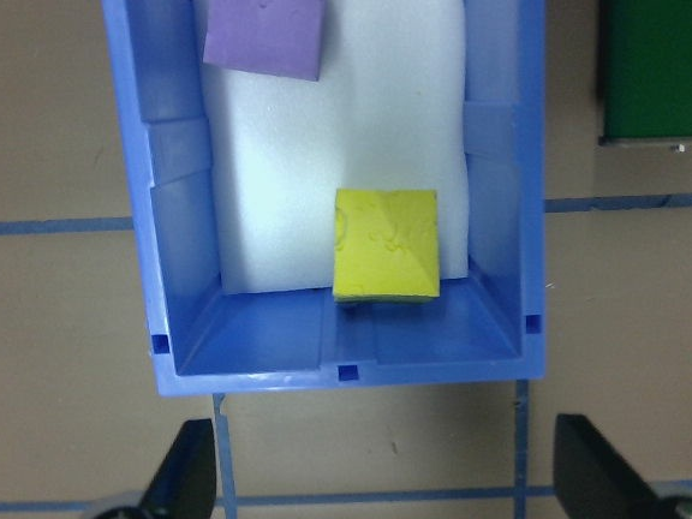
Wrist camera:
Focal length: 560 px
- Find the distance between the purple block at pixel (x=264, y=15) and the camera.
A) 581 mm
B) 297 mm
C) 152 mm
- B
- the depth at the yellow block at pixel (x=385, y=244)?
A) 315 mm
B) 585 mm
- A
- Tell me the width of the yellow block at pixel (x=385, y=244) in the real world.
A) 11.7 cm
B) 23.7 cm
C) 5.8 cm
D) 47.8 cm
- C
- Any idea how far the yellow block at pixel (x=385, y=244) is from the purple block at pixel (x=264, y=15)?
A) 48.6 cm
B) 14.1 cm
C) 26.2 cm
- B
